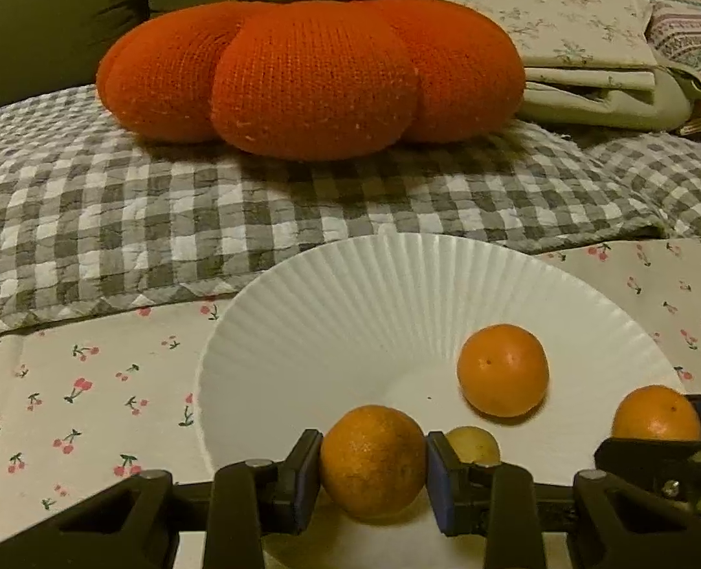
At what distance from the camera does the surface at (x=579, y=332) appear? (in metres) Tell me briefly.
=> Measured from the camera, the surface at (x=579, y=332) is 0.233 meters away.
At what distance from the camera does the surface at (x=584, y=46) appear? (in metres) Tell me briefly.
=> Measured from the camera, the surface at (x=584, y=46) is 0.470 meters away.
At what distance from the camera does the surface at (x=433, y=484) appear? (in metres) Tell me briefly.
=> Measured from the camera, the surface at (x=433, y=484) is 0.122 meters away.
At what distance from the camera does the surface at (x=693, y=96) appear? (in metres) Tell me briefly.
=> Measured from the camera, the surface at (x=693, y=96) is 0.451 meters away.
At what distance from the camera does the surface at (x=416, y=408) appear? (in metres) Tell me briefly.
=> Measured from the camera, the surface at (x=416, y=408) is 0.218 meters away.
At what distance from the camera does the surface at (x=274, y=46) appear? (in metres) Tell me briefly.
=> Measured from the camera, the surface at (x=274, y=46) is 0.266 meters away.
